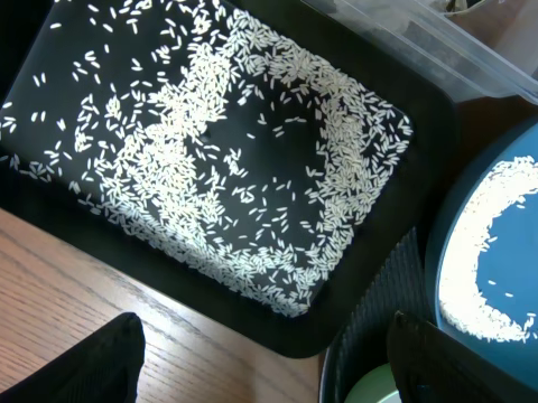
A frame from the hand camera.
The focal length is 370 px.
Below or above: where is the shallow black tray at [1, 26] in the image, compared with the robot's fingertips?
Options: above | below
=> above
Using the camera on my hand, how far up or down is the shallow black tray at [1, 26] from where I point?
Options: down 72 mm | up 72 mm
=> up 72 mm
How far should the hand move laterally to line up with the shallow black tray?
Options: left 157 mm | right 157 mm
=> left 157 mm
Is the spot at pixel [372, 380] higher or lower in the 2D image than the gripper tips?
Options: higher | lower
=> lower
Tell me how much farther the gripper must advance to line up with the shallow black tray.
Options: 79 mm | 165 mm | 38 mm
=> 165 mm
